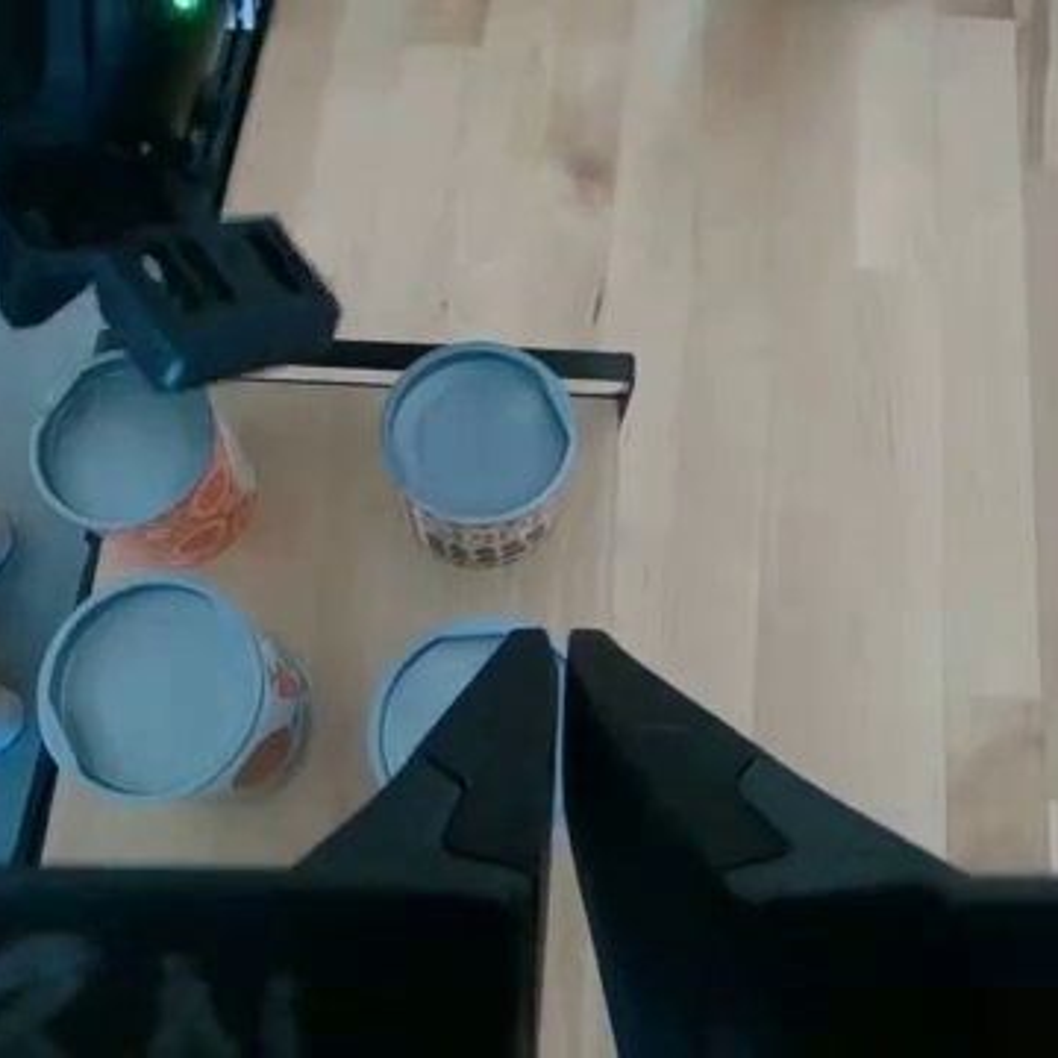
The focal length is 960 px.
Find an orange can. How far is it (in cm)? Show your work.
Location: (136, 454)
Edges: (51, 403), (246, 523)
Size in pixels = sqrt((246 - 51)**2 + (523 - 403)**2) = 229 px
Physical size ~ 8.0 cm
Depth = focal length * physical size / size in pixels = 960 * 8.0 / 229 = 33.5 cm
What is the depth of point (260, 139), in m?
0.601
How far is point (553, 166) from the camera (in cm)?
58.2
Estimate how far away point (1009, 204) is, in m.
0.556
